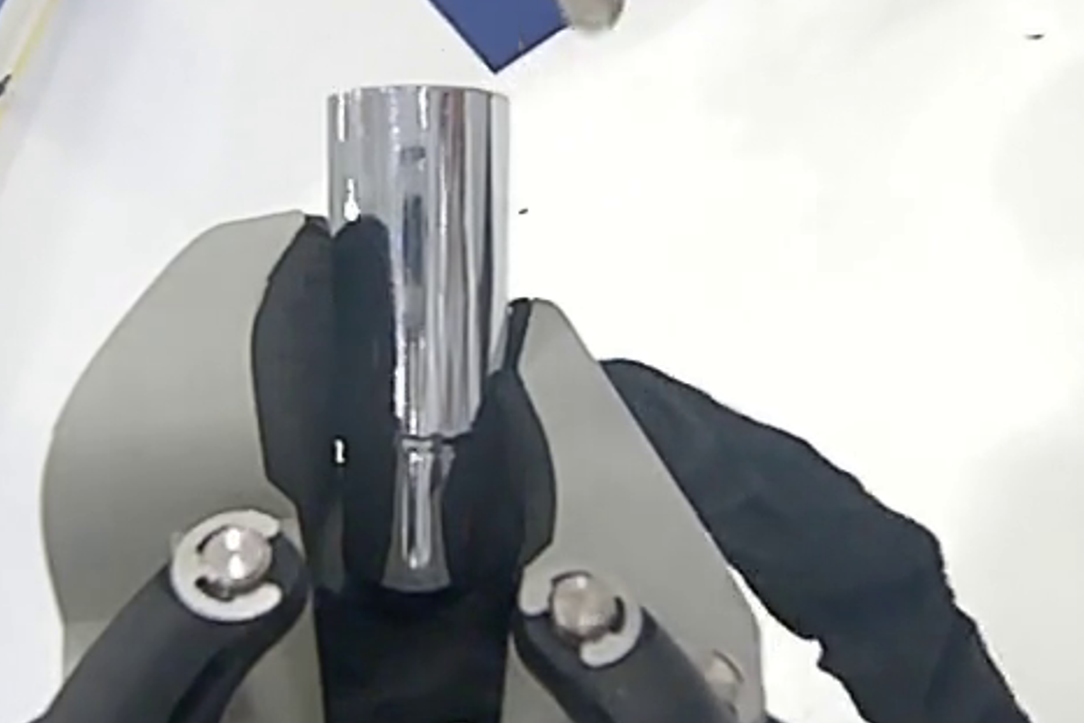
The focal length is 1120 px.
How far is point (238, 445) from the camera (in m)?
0.095
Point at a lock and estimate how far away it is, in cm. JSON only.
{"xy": [412, 245], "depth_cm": 11.2}
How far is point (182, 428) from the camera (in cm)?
9.6
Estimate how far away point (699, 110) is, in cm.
55.2
